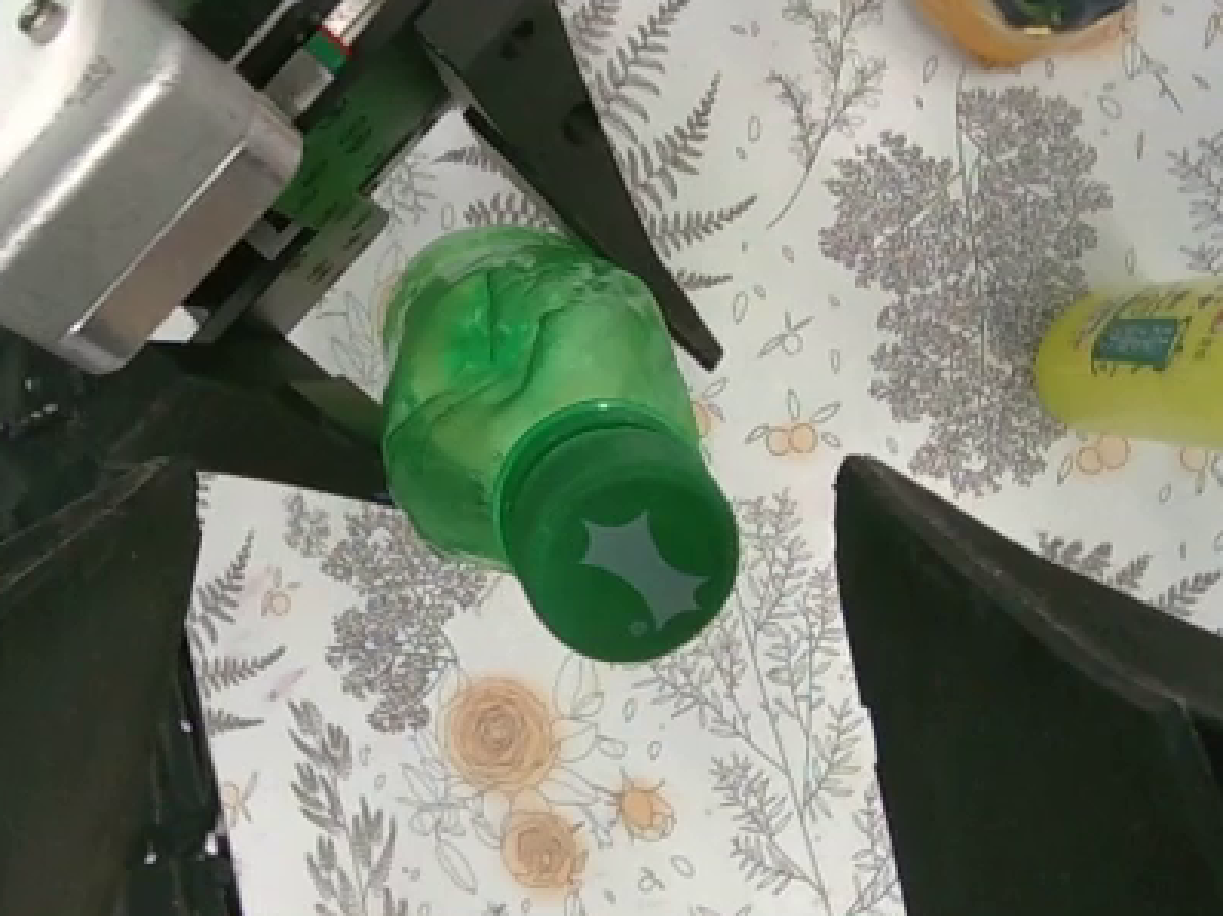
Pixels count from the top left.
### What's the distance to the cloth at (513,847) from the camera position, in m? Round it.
0.41 meters

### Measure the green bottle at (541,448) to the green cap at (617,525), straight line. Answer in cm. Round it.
2 centimeters

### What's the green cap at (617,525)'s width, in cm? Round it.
3 centimeters

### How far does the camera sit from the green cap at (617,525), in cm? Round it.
16 centimeters

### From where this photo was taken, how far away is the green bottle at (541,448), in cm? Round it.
17 centimeters

